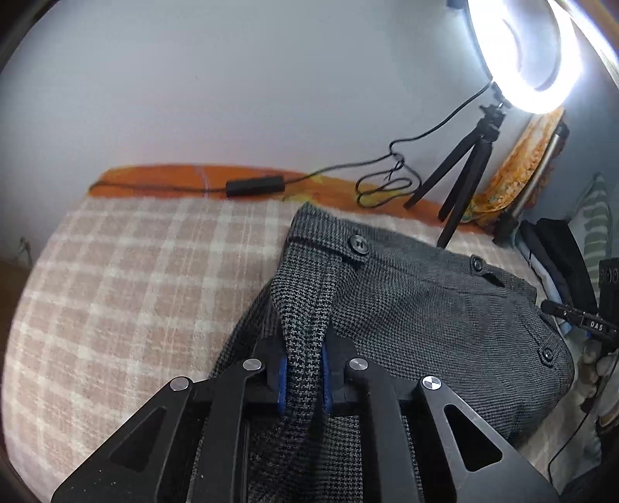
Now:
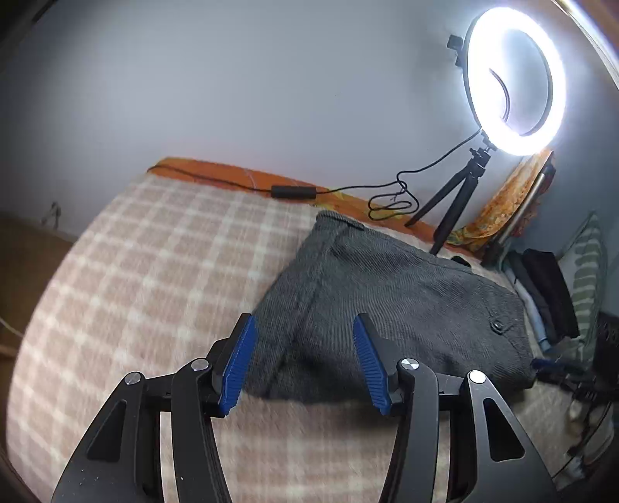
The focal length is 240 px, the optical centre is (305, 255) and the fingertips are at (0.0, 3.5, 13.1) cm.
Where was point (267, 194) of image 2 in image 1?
[221, 195]
